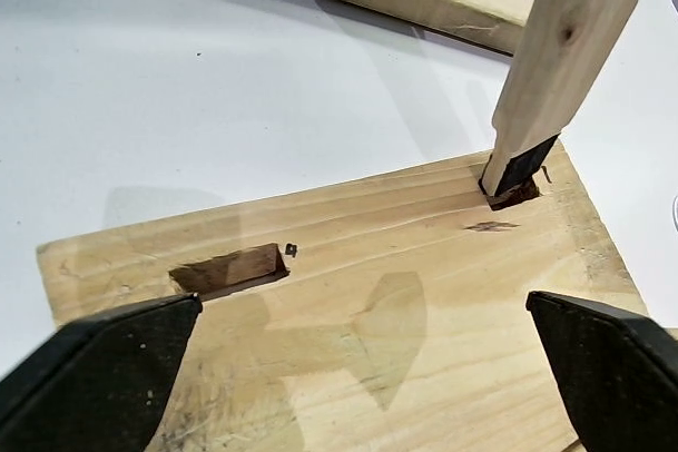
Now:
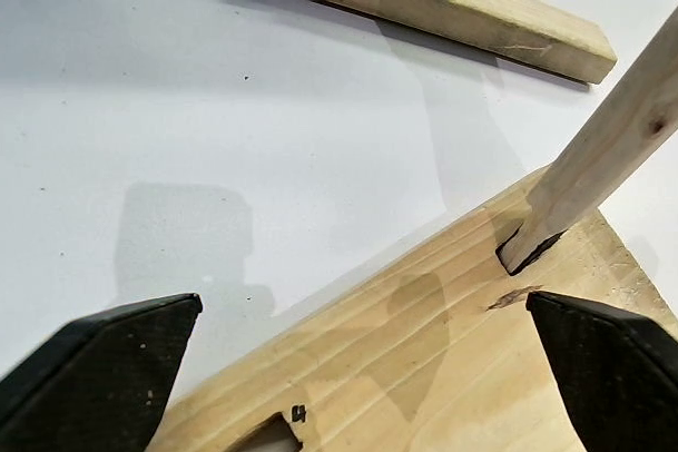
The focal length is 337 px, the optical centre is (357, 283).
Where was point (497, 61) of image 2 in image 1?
[452, 45]
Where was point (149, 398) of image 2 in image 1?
on the gripper
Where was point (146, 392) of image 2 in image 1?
on the gripper
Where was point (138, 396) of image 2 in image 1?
on the gripper
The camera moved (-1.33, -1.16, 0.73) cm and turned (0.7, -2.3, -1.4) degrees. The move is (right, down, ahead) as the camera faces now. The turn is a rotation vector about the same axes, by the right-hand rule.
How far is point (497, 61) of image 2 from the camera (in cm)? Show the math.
In image 1: (452, 45)
Lens distortion: small
With the camera's turn undone = (452, 45) rotated by (-0.7, 2.3, 1.4) degrees = (472, 51)
Disparity in x = 472 - 497 = -25 px
Pixels from centre = 472 - 357 = 115 px
Depth = (focal length · move right - pixels from centre · move ahead) / disparity = (337 · (-1.33) - 115 · 0.73) / (-25) = (-448.21 - 83.95) / (-25) = -532.16 / (-25) = 21.3 cm
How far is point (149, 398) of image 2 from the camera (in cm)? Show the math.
In image 1: it moves with the camera, so can't triangulate
Estimated depth ≈ 7.8 cm
